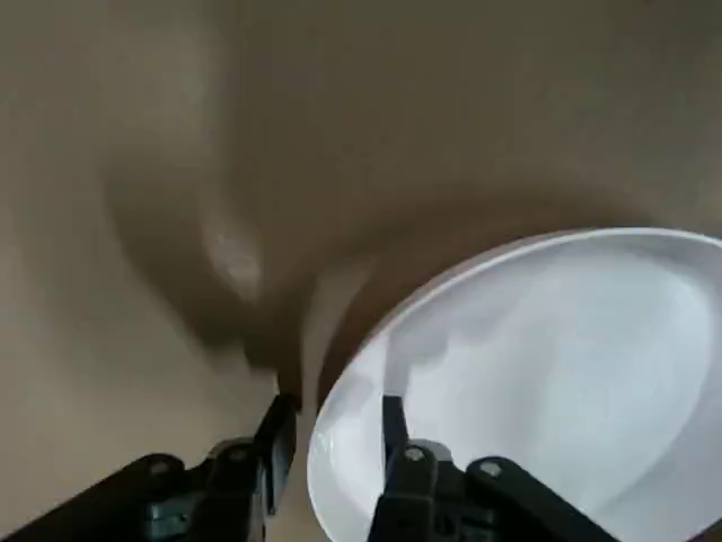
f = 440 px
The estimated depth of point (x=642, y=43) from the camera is 11.6 centimetres.
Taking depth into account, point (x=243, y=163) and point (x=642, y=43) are 11.2 centimetres apart.
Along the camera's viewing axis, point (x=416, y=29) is 10.9 centimetres out.
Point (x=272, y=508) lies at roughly 11.9 centimetres from the camera.
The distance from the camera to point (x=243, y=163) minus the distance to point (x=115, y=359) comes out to -2.5 centimetres.
